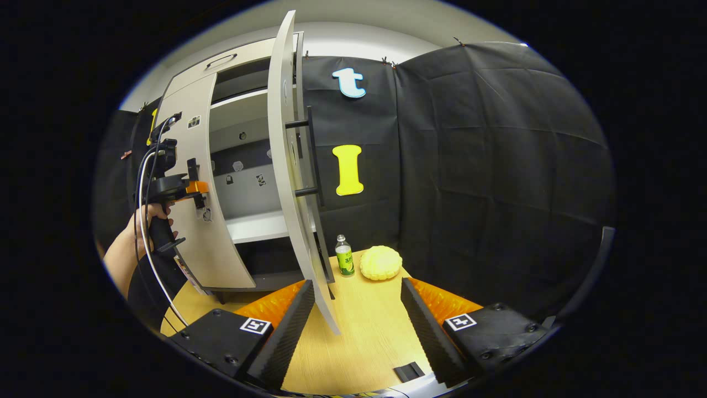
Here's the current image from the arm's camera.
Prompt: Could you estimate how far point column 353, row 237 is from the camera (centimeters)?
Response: 100.9

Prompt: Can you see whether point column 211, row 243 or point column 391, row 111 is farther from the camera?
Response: point column 391, row 111

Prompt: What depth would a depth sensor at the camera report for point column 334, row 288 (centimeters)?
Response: 60.3

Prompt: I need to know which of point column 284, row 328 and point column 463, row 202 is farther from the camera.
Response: point column 463, row 202

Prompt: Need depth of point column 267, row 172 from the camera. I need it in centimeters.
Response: 63.8

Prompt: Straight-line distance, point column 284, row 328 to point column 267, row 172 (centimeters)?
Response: 68.5

